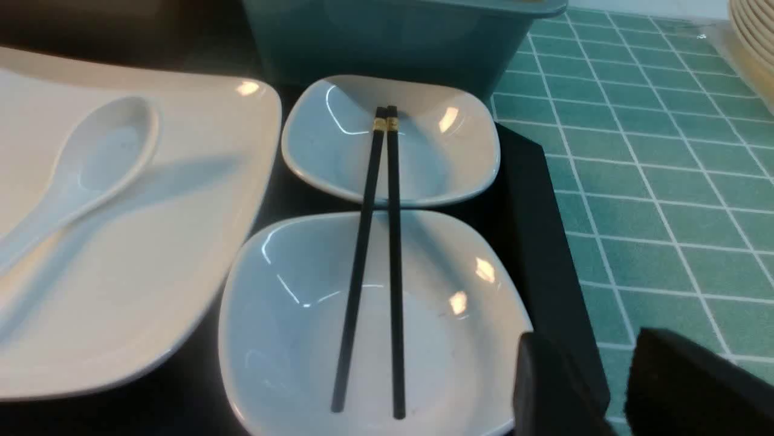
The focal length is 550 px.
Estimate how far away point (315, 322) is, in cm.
25.8
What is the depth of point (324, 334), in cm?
25.4
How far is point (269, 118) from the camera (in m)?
0.328
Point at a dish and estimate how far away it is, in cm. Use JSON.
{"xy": [450, 143], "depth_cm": 35.6}
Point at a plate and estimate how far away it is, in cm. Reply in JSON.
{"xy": [466, 320], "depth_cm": 26.2}
